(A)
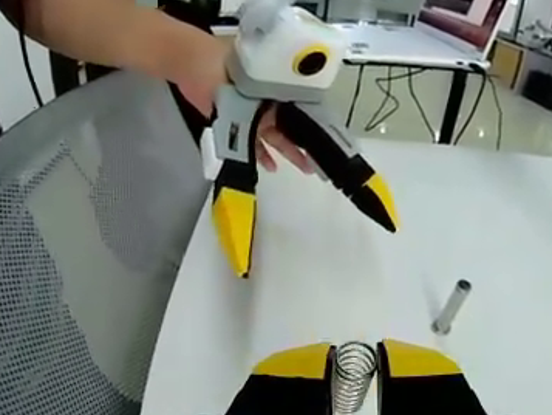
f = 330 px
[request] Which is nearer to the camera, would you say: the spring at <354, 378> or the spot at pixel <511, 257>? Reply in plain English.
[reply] I'd say the spring at <354, 378>.
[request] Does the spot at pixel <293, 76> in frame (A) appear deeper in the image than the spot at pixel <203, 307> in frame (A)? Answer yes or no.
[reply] No
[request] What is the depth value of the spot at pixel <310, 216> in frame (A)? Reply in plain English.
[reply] Its depth is about 35.8 centimeters.
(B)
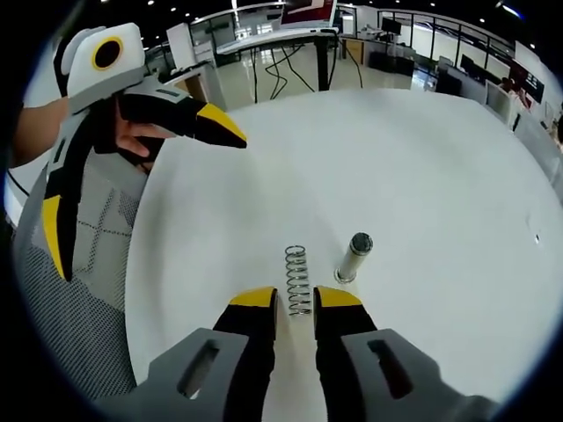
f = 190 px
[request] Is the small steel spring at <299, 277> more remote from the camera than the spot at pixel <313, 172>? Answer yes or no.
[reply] No
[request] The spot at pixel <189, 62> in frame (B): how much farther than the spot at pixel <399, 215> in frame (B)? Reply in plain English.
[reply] Around 289.5 centimeters deeper.
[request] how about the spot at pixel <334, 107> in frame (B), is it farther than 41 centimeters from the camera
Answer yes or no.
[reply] No
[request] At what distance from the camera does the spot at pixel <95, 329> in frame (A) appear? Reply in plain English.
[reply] The camera is 21.8 centimeters from the spot at pixel <95, 329> in frame (A).
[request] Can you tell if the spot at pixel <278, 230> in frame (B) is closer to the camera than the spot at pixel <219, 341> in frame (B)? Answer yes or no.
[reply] No
